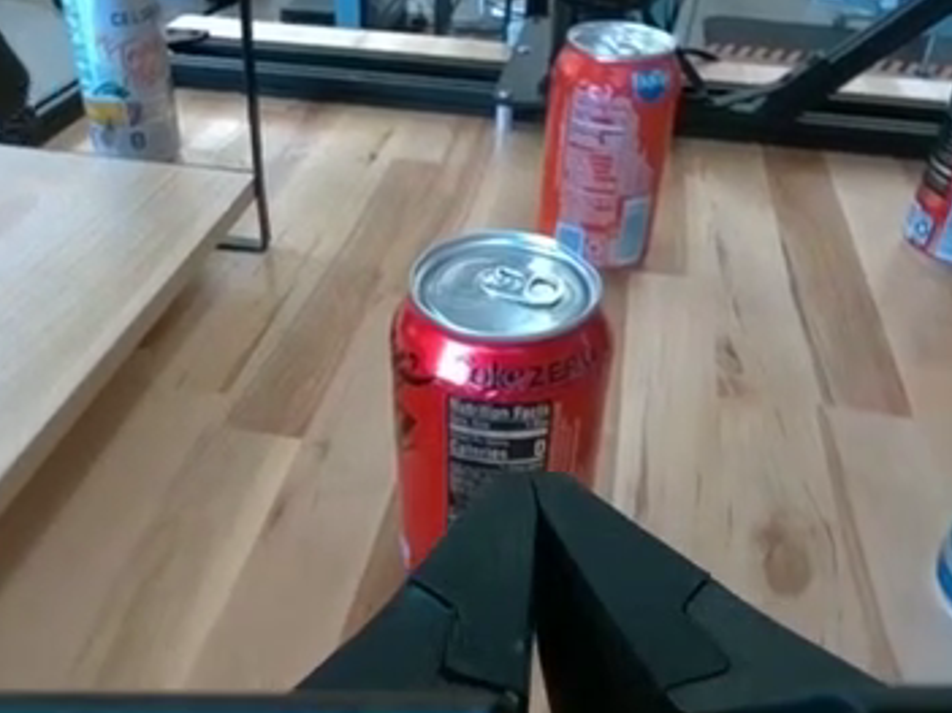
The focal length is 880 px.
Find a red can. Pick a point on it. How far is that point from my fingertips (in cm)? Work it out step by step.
Where the fingertips would meet: at (534, 513), depth ≈ 11.0 cm
Red can: at (503, 380), depth ≈ 23.2 cm
Forward = object depth - fingertip depth = 23.2 - 11.0 = 12.2 cm
Right of the fingertips ≈ 0.3 cm
Down from the fingertips ≈ -1.4 cm
Total distance = √(forward² + right² + down²) = √(12.2² + 0.3² + (-1.4)²) = 12.3 cm
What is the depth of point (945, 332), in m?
0.45
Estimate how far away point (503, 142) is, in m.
0.64
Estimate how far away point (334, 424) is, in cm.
38.7
